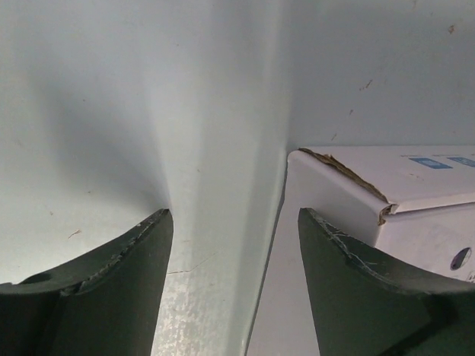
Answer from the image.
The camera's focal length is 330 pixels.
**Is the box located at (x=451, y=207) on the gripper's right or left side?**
right

